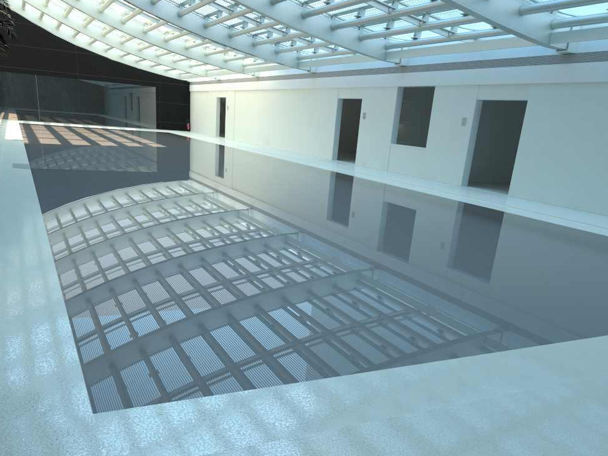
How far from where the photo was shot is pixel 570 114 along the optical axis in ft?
41.9

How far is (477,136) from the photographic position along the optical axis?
17.0m

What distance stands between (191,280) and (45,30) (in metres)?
35.9

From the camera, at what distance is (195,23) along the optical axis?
2096 centimetres

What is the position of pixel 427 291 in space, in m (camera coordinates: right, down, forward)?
(1.19, 0.61, 5.22)

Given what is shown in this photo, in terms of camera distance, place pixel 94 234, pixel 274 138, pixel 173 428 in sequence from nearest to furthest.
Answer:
pixel 173 428
pixel 94 234
pixel 274 138

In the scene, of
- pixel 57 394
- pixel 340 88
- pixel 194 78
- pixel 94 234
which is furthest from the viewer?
pixel 194 78

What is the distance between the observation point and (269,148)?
2689cm

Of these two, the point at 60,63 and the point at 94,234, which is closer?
the point at 94,234

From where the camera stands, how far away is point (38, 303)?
4.04 metres

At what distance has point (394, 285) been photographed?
5327 millimetres

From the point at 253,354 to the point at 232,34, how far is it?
1950cm

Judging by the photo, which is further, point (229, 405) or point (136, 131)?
point (136, 131)

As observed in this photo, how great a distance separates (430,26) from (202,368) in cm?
1297

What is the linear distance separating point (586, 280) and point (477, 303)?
2.03 metres

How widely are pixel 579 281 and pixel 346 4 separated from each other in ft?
33.3

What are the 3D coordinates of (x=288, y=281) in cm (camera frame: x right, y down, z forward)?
(-15, 51, 516)

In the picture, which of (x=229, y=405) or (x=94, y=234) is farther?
(x=94, y=234)

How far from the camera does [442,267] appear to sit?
6231 mm

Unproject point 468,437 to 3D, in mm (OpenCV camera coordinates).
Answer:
(814, 1026, 2555)

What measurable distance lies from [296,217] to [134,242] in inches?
124

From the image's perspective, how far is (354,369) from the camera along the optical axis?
3.34 meters

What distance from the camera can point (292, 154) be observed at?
23.6 meters
